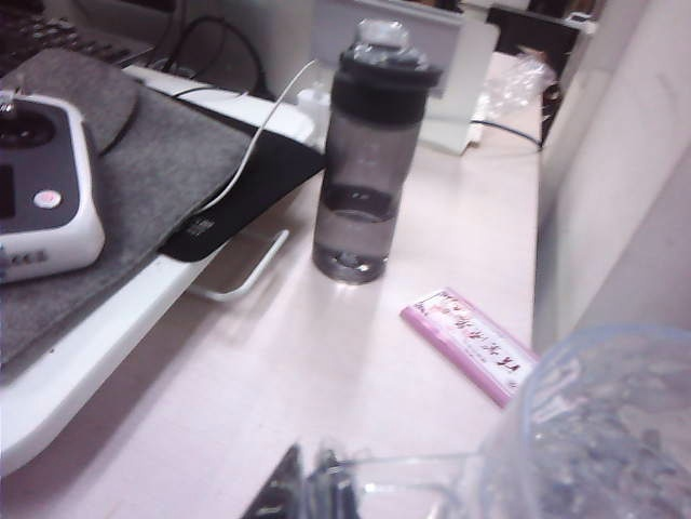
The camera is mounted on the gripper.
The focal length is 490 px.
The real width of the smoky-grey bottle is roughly 0.066 metres.
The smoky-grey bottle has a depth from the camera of 0.325 metres.
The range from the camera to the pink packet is 0.378 metres.
